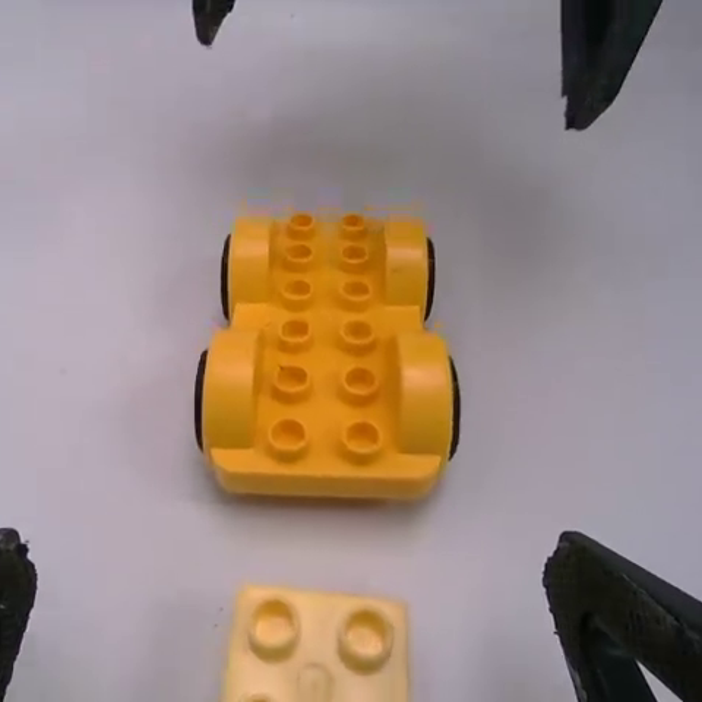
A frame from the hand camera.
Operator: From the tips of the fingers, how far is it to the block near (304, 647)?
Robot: Roughly 19 millimetres
